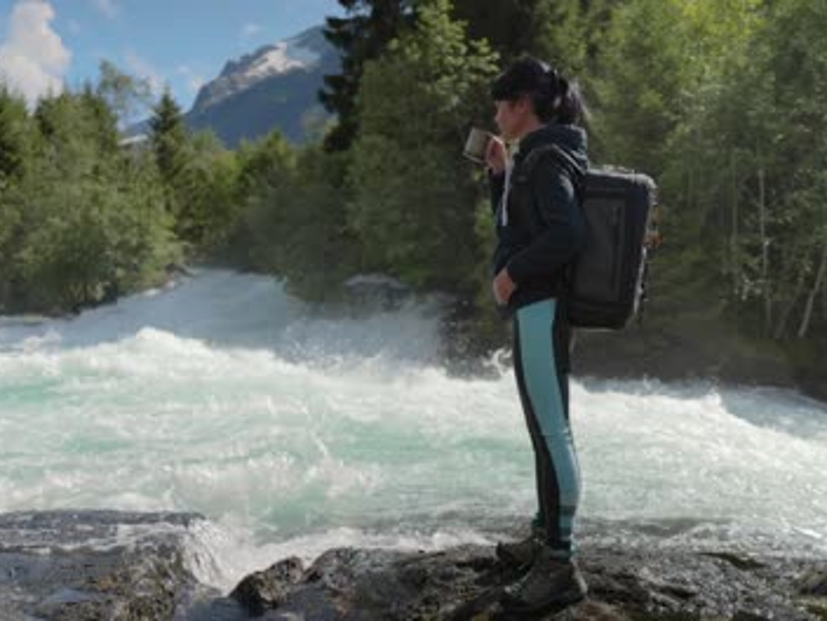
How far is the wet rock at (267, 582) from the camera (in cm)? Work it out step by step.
Endpoints: (231, 598), (304, 563)
True size ~ 39.9 cm
Size in pixels = sqrt((304 - 231)**2 + (598 - 563)**2) = 81 px
Focal length ~ 750 px
Depth = focal length * true size / size in pixels = 750 * 39.9 / 81 = 369.4 cm
